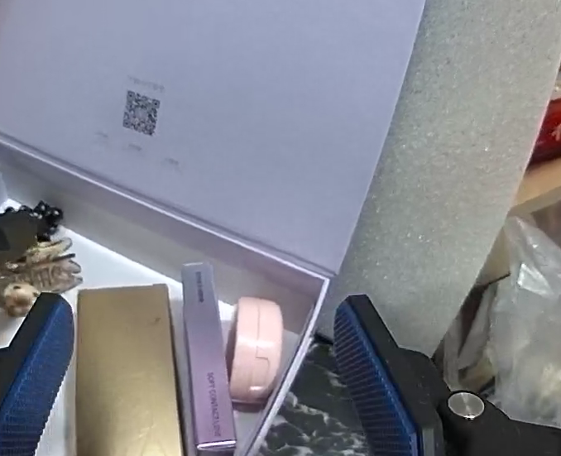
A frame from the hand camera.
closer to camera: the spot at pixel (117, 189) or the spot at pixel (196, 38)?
spot at pixel (196, 38)
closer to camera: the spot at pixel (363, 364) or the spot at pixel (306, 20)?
spot at pixel (363, 364)
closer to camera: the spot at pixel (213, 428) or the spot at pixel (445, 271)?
spot at pixel (213, 428)
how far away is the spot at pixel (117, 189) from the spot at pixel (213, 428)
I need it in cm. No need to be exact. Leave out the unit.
14
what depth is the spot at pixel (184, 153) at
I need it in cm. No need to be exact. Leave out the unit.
24
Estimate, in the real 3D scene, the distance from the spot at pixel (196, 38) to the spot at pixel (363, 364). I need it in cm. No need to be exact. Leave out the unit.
17
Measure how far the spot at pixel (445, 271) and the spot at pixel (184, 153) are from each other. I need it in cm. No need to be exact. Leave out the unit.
13
